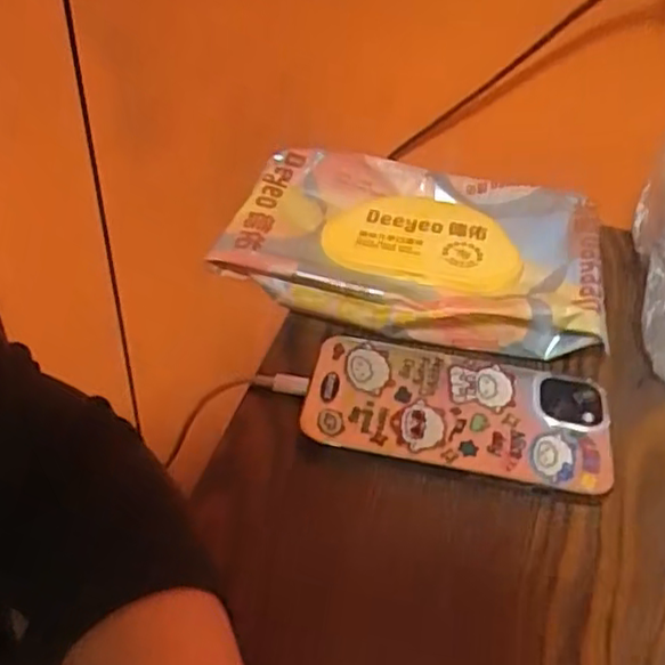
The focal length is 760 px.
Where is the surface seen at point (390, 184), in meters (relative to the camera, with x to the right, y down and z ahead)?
(0.037, -0.093, 0.480)

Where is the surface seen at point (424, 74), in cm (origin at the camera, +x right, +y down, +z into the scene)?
(5.0, -14.0, 41.3)

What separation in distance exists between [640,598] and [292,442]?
16.5cm

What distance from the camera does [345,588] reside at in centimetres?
31.9

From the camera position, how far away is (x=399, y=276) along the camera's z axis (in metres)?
0.419

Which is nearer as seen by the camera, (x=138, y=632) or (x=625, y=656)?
(x=138, y=632)

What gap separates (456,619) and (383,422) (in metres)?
0.098

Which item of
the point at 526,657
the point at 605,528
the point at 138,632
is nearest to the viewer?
the point at 138,632

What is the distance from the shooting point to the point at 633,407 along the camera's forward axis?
40.1 centimetres

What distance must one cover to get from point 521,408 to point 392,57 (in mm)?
197

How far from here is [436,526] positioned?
0.340 metres

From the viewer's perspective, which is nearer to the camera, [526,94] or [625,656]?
[625,656]

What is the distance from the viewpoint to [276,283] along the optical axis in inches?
16.71

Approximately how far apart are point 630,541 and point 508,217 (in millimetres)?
203

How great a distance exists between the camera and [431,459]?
35.9cm

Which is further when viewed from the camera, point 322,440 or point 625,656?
point 322,440

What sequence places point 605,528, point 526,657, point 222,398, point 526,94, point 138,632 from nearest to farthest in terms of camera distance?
point 138,632 < point 526,657 < point 605,528 < point 222,398 < point 526,94

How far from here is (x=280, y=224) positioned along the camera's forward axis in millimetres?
443

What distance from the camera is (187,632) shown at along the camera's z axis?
0.233m

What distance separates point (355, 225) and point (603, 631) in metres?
0.250

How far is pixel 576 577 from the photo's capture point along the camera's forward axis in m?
0.328

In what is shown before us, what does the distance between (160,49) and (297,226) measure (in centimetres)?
17.1

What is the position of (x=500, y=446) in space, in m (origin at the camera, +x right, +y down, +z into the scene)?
(0.079, 0.054, 0.363)
